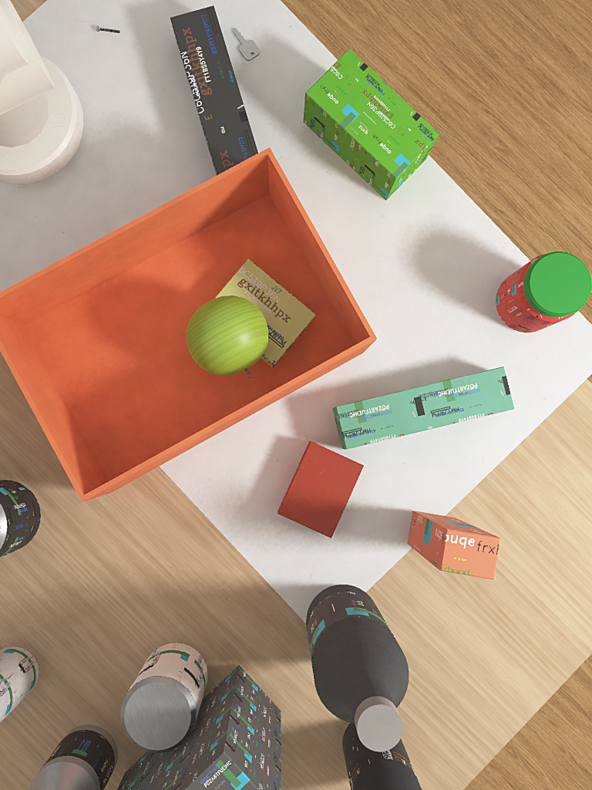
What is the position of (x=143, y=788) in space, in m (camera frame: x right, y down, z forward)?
(-0.131, 0.339, 0.680)

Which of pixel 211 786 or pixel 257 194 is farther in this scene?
pixel 257 194

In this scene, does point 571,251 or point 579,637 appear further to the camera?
point 571,251

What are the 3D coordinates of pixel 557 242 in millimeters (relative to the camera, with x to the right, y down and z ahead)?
(576, -335, 1738)

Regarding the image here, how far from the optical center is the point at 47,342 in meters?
0.821

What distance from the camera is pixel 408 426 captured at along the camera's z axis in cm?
77.9

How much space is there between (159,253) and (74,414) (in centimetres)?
19.0

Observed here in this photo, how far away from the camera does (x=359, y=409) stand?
0.779 metres

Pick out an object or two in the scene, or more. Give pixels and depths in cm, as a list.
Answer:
- can [165, 698]: 68.8 cm

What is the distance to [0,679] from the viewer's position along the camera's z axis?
0.715 meters

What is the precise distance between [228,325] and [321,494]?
0.196 metres

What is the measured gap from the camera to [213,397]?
0.822m

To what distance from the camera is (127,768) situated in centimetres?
80.2

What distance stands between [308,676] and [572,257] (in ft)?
1.604

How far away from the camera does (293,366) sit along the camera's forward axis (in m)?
0.825

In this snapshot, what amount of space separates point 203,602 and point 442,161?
1.253 meters

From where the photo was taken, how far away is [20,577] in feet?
2.659

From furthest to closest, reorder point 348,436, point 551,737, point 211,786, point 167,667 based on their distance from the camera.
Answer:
point 551,737
point 348,436
point 167,667
point 211,786
